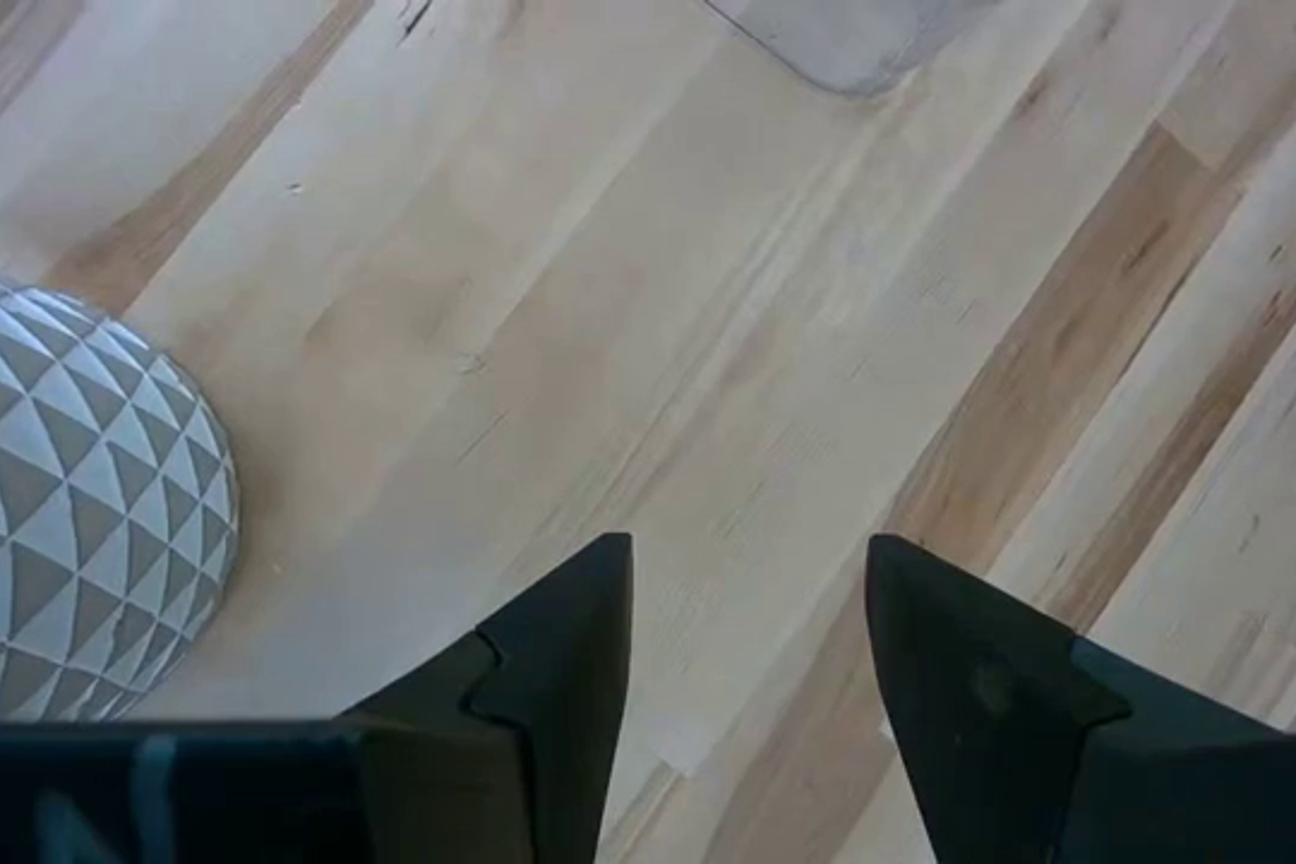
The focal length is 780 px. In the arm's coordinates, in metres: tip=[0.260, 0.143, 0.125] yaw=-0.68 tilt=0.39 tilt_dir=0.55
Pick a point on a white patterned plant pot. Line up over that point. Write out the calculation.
White patterned plant pot: pixel (75, 459)
Going straight down, the gripper lands at: (665, 505)
Gap right in the image ≈ -0.124 m
Gap up in the image ≈ 0.017 m
Image right, in the arm's axes = (cos(yaw), sin(yaw)) = (cos(-0.68), sin(-0.68)) = (0.778, -0.629)
Image up, in the arm's axes = (-sin(yaw), cos(yaw)) = (0.629, 0.778)
Move = gap right · image right + gap up · image up = -0.124 · (0.778, -0.629) + 0.017 · (0.629, 0.778) = (-0.086, 0.091) m
Target = tip + move = (0.260, 0.143) + (-0.086, 0.091) = (0.174, 0.234) m
Length of the move = √((-0.086)² + 0.091²) = 0.125 m
Lined up before the move (within 0.02 m)? 0.125 ≥ 0.02, so no
